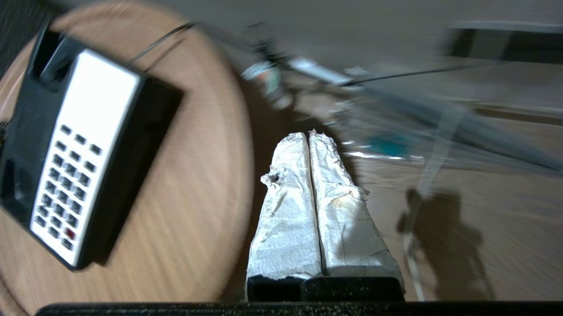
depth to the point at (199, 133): 0.282 m
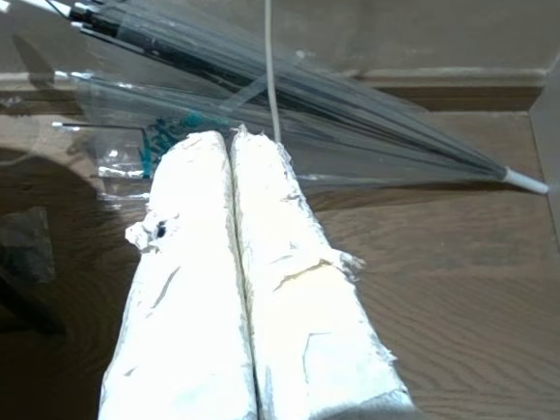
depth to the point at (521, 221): 0.829 m
